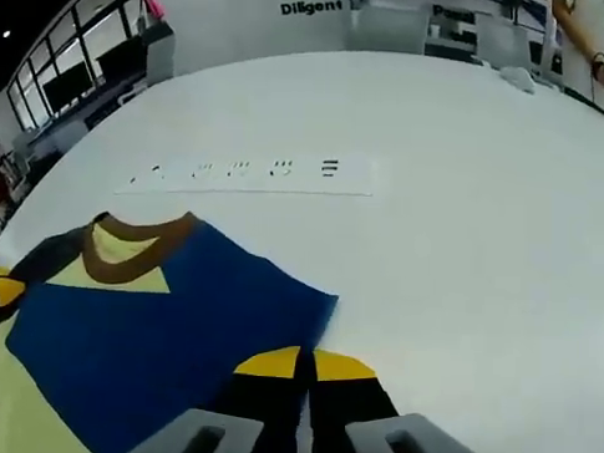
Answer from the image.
- How far is it from the point at (x=438, y=72) over to the point at (x=150, y=45)?
Options: 1.310 m | 3.445 m | 5.586 m | 2.124 m
- 2.124 m
- I'd like the distance from the camera to the point at (x=275, y=319).
Options: 0.387 m | 0.130 m | 0.225 m
- 0.130 m
- I need to know: is the point at (x=204, y=121) nearer the camera than the point at (x=438, y=72) is?
Options: Yes | No
- Yes
- Please tell me the depth of the point at (x=150, y=45) as seen from the camera.
Options: 3.951 m | 1.453 m | 2.396 m | 6.515 m
- 1.453 m
- Tell me the distance from the camera to the point at (x=265, y=228).
Options: 0.182 m | 0.806 m | 0.383 m | 0.086 m
- 0.182 m
- Measure the straight-line distance from the point at (x=204, y=121) to the point at (x=106, y=258).
Options: 0.249 m | 0.145 m
- 0.249 m
- I need the actual distance from the point at (x=157, y=427) to the point at (x=265, y=228), not the on-screen one.
Options: 0.144 m | 0.292 m | 0.592 m | 1.198 m
- 0.144 m
- Estimate the distance from the camera to the point at (x=157, y=427).
Options: 0.179 m | 0.087 m
- 0.087 m
